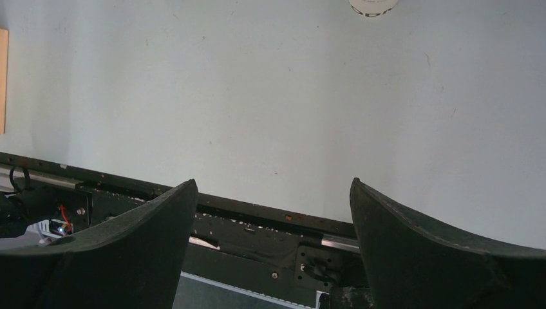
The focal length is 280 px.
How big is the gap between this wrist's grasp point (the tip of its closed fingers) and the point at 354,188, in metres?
0.043

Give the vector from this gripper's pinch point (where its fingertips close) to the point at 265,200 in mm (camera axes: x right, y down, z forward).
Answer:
(-14, 55, 288)

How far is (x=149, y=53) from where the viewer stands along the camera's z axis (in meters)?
0.455

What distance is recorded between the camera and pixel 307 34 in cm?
38.2

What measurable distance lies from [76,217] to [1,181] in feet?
0.743

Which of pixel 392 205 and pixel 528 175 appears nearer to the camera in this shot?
pixel 392 205

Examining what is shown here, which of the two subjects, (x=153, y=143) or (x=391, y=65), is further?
(x=153, y=143)

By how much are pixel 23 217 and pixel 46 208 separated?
0.129 feet

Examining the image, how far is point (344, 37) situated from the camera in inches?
14.53

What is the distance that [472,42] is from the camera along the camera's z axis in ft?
1.085

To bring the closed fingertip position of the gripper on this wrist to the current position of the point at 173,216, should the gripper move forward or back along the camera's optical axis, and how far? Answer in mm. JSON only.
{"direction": "back", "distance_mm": 36}

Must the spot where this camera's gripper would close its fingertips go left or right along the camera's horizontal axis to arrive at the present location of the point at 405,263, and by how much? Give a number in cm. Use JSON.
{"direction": "right", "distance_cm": 4.3}

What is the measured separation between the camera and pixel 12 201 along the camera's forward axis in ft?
1.584

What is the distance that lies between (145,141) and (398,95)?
411mm

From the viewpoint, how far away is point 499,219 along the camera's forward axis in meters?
0.352

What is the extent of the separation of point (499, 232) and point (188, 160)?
1.498 feet

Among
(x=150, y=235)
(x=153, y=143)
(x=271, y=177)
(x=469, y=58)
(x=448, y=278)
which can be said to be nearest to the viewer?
(x=448, y=278)

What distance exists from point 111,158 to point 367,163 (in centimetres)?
45.0

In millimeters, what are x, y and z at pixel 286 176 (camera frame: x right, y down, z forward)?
(16, 33, 422)

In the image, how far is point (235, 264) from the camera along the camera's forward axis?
18.31 inches

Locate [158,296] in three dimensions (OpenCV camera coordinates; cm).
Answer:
(-4.2, 5.1, 9.9)

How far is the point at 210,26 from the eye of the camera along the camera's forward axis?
1.375ft

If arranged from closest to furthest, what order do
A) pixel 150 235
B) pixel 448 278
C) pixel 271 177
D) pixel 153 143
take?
pixel 448 278
pixel 150 235
pixel 271 177
pixel 153 143

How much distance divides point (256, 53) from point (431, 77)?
0.237 m

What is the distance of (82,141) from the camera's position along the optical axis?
20.66 inches

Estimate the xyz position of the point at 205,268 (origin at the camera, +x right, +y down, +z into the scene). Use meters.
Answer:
(-0.122, 0.198, 0.483)

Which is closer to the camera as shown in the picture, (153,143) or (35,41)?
(153,143)
